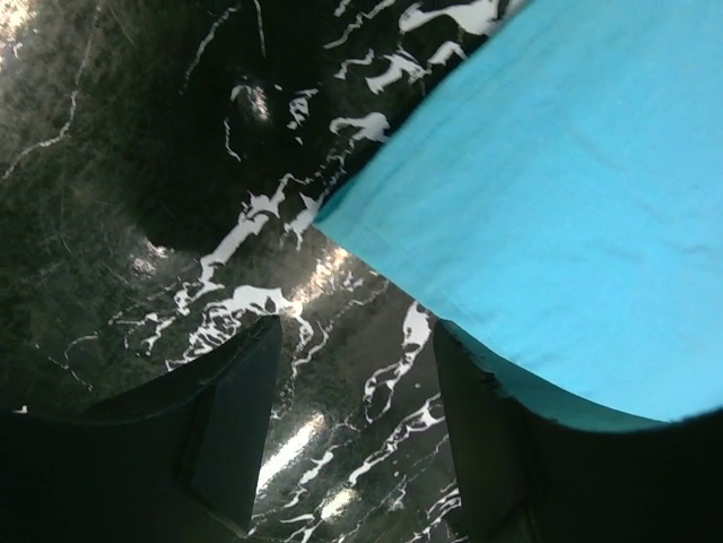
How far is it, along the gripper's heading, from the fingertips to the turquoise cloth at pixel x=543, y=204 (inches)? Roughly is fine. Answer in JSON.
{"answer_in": 3}
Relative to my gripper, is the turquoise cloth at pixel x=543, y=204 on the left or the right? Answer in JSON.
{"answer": "right"}
